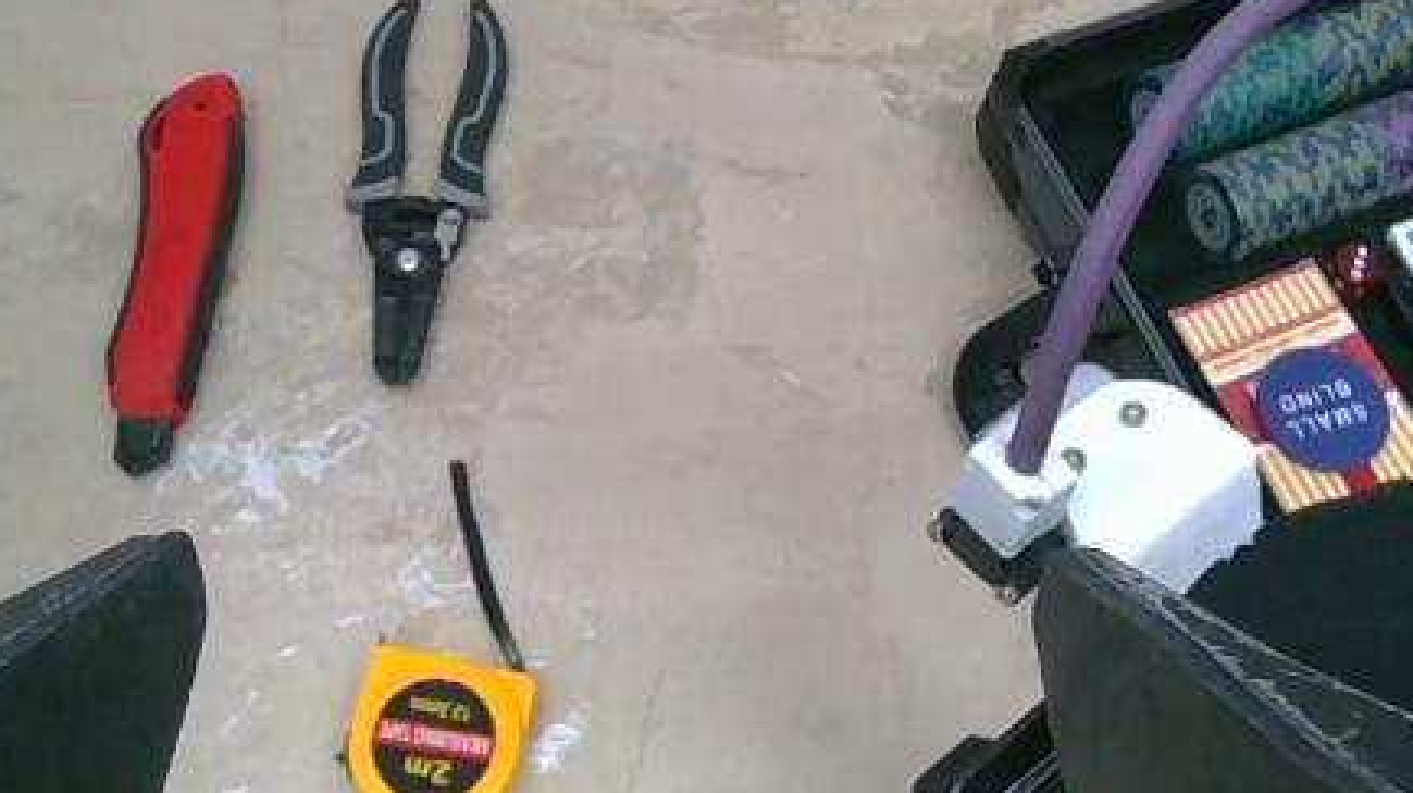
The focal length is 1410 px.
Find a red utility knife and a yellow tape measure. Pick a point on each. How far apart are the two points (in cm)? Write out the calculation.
Red utility knife: pixel (194, 132), depth ≈ 54.8 cm
Yellow tape measure: pixel (442, 713), depth ≈ 46.3 cm
Offset in the image plane ≈ 23.2 cm
Depth offset = 54.8 − 46.3 = 8.5 cm
Distance = √(offset in the image plane² + depth offset²) = √(23.2² + 8.5²) = 24.7 cm
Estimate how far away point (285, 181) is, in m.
0.57
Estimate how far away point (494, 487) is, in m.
0.52
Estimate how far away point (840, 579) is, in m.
0.51
